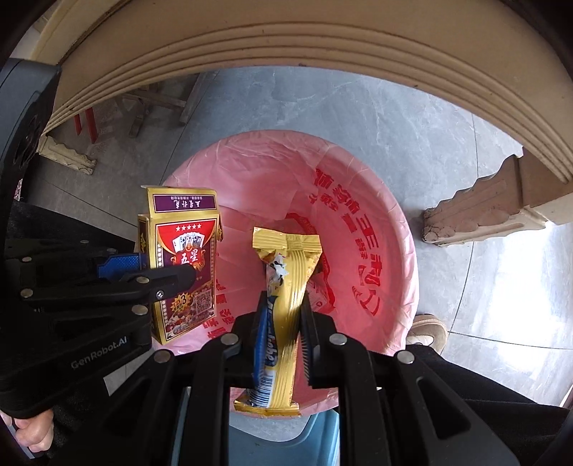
**Question:** Farther one, the spot at (302, 303) or the spot at (395, 111)?
**Answer:** The spot at (395, 111) is deeper.

**Question:** is the spot at (417, 247) behind the spot at (272, 156) depth-wise
**Answer:** Yep

**Question:** In this picture, how far from the camera is the spot at (334, 207)? Report lengths in cm.
**Answer:** Somewhere near 25.2 cm.

